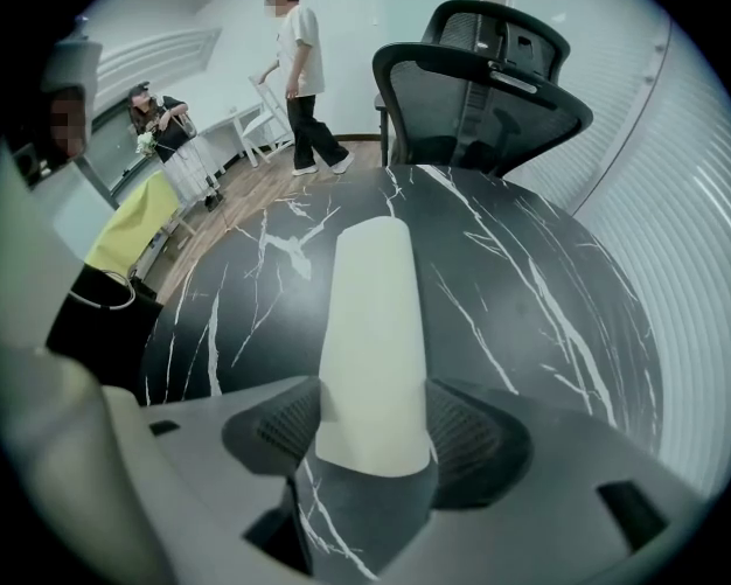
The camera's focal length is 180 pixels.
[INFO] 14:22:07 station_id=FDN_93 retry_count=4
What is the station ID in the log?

The station ID is FDN_93

how much further back is pixel x=503, y=232 compared to the spot seen at x=371, y=333

Approx. 0.053 meters

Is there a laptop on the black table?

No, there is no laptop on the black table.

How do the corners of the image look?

The corners are dark, as in a fisheye view.

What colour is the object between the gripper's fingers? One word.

White

